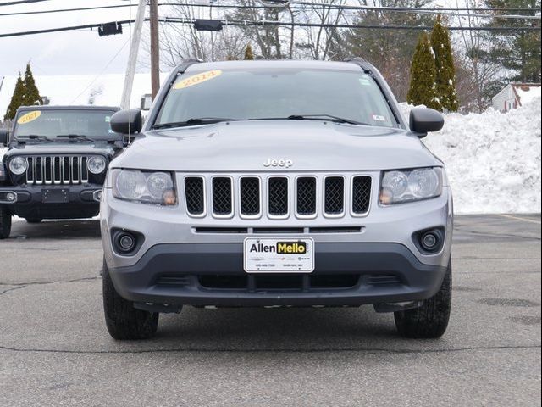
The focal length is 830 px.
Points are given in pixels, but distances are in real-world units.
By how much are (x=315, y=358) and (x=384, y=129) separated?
1.36 m

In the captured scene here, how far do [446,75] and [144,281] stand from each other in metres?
22.0

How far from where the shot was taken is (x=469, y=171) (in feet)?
59.5

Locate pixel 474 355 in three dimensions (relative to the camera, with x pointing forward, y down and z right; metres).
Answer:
(4.01, 0.74, 0.99)

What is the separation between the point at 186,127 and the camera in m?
4.63

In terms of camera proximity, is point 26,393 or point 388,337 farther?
point 388,337

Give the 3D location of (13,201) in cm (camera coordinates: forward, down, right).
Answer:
(1032, -3, -321)

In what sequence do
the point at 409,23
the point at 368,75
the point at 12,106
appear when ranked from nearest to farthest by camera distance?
the point at 368,75 < the point at 409,23 < the point at 12,106

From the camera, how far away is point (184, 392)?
345 cm

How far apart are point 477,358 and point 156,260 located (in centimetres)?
160

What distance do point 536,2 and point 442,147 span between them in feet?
65.8

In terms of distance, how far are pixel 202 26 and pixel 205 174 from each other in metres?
27.3

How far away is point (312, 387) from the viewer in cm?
348

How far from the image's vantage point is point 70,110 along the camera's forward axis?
39.3 feet

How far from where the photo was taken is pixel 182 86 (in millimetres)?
5191

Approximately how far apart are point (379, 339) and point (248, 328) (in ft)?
2.57

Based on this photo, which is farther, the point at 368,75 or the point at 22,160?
the point at 22,160

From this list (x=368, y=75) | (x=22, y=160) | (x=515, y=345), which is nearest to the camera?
(x=515, y=345)

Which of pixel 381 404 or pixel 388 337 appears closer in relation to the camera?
pixel 381 404

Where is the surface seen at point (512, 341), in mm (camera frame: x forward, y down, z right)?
(4266, 709, 1246)

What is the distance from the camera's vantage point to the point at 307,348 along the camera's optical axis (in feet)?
13.8

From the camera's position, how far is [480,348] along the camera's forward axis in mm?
4172

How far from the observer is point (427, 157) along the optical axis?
3.91 meters
